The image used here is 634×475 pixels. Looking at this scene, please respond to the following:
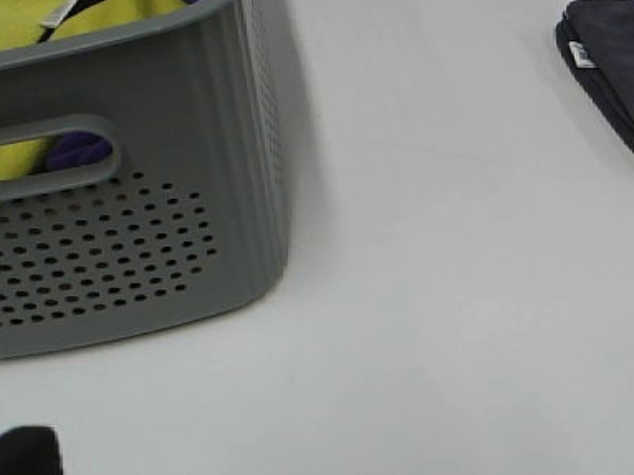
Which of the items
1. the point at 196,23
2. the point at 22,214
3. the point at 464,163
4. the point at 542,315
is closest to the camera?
the point at 196,23

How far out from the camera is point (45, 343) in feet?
1.411

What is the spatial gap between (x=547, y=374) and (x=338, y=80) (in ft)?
0.878

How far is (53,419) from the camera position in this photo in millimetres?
407

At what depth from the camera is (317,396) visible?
0.405 meters

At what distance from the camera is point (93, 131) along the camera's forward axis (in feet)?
1.094

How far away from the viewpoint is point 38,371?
43.5cm

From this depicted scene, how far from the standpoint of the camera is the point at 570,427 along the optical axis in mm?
377

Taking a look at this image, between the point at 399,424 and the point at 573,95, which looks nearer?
the point at 399,424

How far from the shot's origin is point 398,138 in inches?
20.78

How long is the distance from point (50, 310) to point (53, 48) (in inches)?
6.05

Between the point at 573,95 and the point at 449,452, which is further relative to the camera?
the point at 573,95

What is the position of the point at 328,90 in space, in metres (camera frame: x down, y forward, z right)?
(-0.101, 0.566, 0.008)

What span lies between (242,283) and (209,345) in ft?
0.123

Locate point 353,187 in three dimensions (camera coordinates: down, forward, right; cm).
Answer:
(-3.0, 50.2, 2.2)

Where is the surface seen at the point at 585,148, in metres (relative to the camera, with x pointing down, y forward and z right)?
(-0.056, 0.506, 0.169)

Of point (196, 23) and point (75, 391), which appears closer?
point (196, 23)

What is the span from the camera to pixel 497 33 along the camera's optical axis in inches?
23.28

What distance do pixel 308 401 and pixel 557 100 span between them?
27.3 cm

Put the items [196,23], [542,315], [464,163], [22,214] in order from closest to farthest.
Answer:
1. [196,23]
2. [22,214]
3. [542,315]
4. [464,163]

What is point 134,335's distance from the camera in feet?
1.450

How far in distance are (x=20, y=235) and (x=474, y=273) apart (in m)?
0.230

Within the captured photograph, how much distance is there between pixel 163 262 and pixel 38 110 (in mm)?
104
